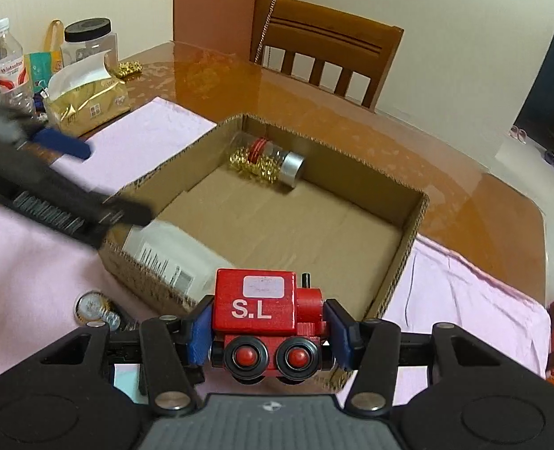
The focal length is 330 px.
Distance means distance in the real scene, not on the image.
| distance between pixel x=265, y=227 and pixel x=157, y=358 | 28.2 cm |
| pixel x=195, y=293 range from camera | 23.5 cm |
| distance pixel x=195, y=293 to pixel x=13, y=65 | 45.9 cm |
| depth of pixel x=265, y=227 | 35.8 cm |
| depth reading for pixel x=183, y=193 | 36.9 cm |
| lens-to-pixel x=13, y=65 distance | 33.9 cm |
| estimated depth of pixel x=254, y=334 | 12.9 cm |
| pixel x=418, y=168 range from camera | 49.3 cm |
